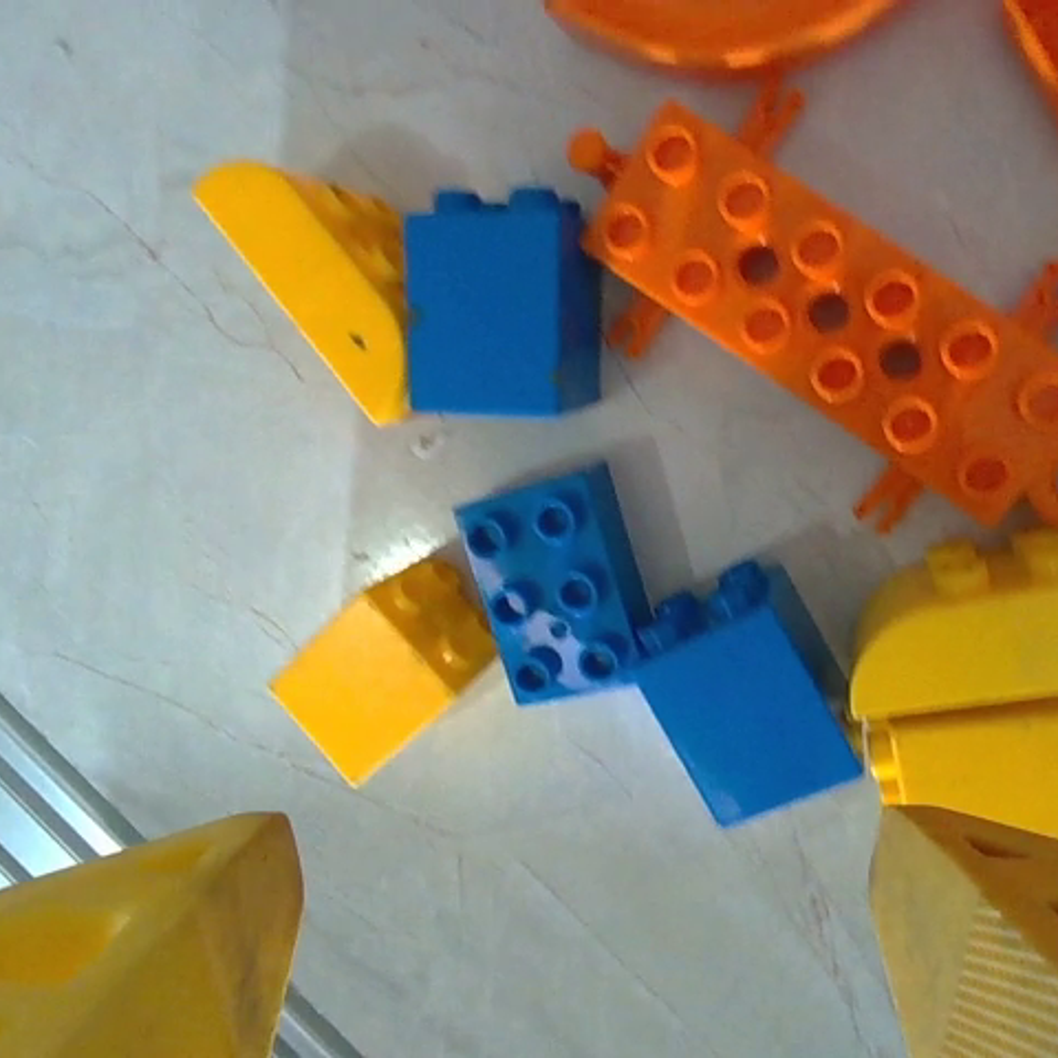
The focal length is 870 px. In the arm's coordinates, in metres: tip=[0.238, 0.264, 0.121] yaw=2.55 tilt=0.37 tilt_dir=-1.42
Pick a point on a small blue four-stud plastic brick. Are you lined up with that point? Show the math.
Small blue four-stud plastic brick: pixel (735, 666)
Where the gripper would land: (686, 633)
Offset right in the image ≈ 0.010 m
Offset up in the image ≈ -0.006 m
Image right, in the arm's axes = (cos(yaw), sin(yaw)) = (cos(2.55), sin(2.55)) = (-0.830, 0.558)
Image up, in the arm's axes = (-sin(yaw), cos(yaw)) = (-0.558, -0.830)
Move = offset right * image right + offset up * image up = 0.010 * (-0.830, 0.558) + (-0.006) * (-0.558, -0.830) = (-0.005, 0.011) m
Goal = tip + move = (0.238, 0.264) + (-0.005, 0.011) = (0.233, 0.275) m
Length of the move = sqrt((-0.005)^2 + 0.011^2) = 0.012 m
Lined up (within 0.02 m)? 0.012 < 0.02, so yes
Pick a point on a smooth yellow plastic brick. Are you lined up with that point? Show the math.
Smooth yellow plastic brick: pixel (322, 243)
Where the gripper would land: (686, 633)
Offset right in the image ≈ -0.073 m
Offset up in the image ≈ 0.076 m
Image right, in the arm's axes = (cos(yaw), sin(yaw)) = (cos(2.55), sin(2.55)) = (-0.830, 0.558)
Image up, in the arm's axes = (-sin(yaw), cos(yaw)) = (-0.558, -0.830)
Move = offset right * image right + offset up * image up = -0.073 * (-0.830, 0.558) + 0.076 * (-0.558, -0.830) = (0.018, -0.104) m
Goal = tip + move = (0.238, 0.264) + (0.018, -0.104) = (0.256, 0.160) m
Length of the move = sqrt(0.018^2 + (-0.104)^2) = 0.106 m
Lined up (within 0.02 m)? 0.106 >= 0.02, so no
